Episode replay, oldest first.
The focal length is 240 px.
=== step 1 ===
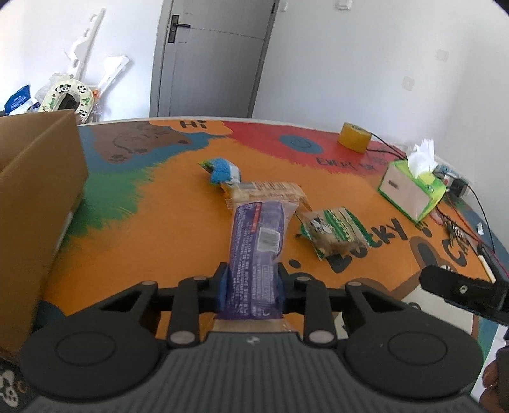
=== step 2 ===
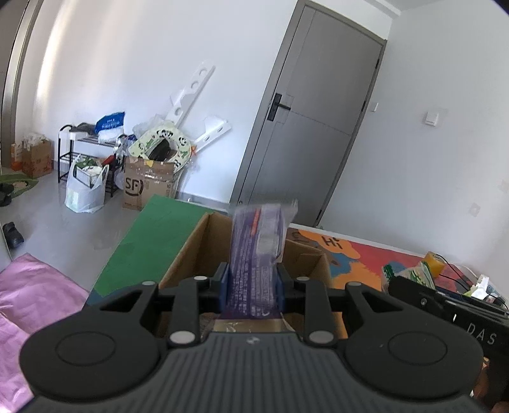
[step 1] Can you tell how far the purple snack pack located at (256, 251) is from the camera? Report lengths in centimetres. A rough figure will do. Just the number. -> 14
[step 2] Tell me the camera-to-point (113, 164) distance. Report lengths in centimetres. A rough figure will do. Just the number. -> 160
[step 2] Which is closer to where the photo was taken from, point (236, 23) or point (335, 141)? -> point (236, 23)
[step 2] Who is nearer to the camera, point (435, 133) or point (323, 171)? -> point (435, 133)
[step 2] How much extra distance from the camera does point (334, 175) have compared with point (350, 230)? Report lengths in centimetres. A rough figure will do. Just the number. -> 34
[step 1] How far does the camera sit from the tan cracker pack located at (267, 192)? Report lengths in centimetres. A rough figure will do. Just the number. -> 25
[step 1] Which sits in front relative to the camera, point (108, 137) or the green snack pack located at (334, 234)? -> green snack pack located at (334, 234)
